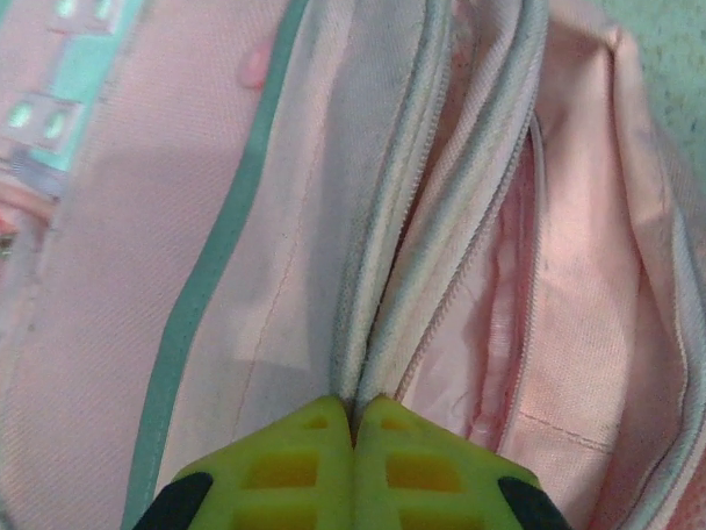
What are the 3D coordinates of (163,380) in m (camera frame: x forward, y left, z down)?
(0.168, 0.071, 0.043)

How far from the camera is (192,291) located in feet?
0.56

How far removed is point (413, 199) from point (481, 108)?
0.084ft

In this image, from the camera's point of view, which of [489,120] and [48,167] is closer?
[489,120]

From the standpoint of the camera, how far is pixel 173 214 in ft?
0.61

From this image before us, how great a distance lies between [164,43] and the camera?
0.680 feet

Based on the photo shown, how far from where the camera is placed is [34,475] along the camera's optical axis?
0.18 metres

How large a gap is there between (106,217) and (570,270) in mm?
186

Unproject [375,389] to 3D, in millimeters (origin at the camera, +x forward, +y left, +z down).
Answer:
(93, -5, 26)

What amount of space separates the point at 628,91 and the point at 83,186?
218 millimetres

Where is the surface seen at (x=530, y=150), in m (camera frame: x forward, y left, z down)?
(0.150, -0.059, -0.038)

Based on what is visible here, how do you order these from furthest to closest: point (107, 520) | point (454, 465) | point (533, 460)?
point (107, 520), point (533, 460), point (454, 465)

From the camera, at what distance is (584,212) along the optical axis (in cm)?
14.4

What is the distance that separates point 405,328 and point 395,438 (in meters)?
0.03

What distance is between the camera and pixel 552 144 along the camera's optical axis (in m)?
0.15

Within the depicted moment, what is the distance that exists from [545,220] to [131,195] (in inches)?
6.55

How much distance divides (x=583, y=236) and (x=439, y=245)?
2.74 inches

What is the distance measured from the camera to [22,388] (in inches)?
7.32

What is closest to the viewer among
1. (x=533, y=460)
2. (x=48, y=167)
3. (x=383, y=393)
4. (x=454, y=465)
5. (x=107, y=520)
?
(x=454, y=465)

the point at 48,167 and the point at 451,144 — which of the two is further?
the point at 48,167

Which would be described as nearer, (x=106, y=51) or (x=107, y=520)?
(x=107, y=520)

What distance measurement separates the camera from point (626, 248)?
14.2cm

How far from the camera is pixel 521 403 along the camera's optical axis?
141mm
